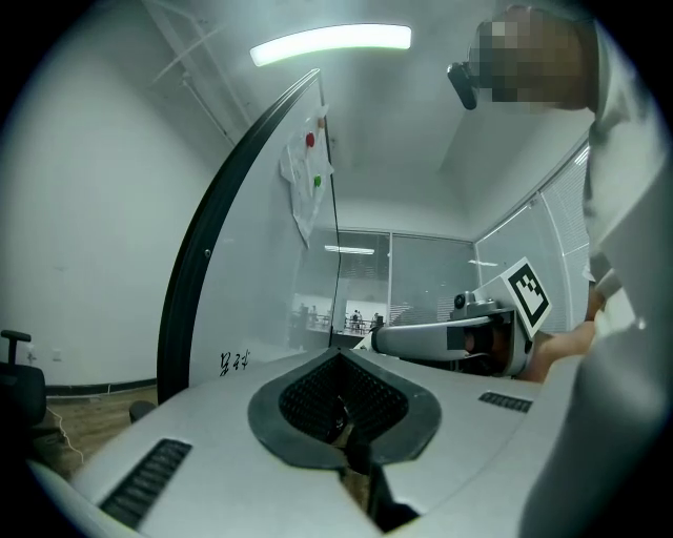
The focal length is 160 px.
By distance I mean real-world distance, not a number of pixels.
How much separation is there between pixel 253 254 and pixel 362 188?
258.9cm

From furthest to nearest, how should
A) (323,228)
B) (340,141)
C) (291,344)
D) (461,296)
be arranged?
(340,141)
(323,228)
(291,344)
(461,296)

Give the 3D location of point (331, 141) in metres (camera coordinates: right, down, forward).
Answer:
(-0.070, -2.036, 2.082)

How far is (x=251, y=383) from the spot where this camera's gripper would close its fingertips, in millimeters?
70

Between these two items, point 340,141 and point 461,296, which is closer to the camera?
point 461,296

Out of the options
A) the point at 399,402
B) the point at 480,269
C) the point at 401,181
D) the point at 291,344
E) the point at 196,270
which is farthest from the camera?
the point at 401,181

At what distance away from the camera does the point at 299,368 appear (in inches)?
2.95

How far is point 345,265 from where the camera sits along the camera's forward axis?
80.26 inches

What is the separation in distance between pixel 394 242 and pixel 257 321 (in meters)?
2.12

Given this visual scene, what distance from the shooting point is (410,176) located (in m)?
2.33

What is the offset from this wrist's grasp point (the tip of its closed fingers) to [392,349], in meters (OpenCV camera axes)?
(0.040, 0.013, 0.011)

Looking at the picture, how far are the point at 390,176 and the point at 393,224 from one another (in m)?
0.99

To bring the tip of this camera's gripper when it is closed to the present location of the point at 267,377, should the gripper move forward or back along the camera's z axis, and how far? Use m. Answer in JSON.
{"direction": "back", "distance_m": 0.048}

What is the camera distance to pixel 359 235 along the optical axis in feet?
6.97

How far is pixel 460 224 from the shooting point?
2018mm

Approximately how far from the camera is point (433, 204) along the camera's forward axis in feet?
7.04

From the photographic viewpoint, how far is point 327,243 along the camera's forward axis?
25.08 inches

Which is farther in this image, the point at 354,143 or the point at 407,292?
the point at 354,143

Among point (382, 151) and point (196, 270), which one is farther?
point (382, 151)

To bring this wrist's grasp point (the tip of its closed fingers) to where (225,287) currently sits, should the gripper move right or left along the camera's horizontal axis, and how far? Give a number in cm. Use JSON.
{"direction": "left", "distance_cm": 10.2}

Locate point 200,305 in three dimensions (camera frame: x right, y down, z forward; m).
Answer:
(-0.097, 0.025, 0.092)

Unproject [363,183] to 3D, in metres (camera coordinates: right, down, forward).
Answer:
(0.441, -1.428, 2.372)

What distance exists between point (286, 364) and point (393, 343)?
8.8 cm

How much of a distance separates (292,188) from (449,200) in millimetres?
2902

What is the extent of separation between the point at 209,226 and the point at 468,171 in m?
3.36

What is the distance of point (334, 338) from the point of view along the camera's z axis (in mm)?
1803

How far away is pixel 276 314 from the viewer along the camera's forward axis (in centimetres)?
22.4
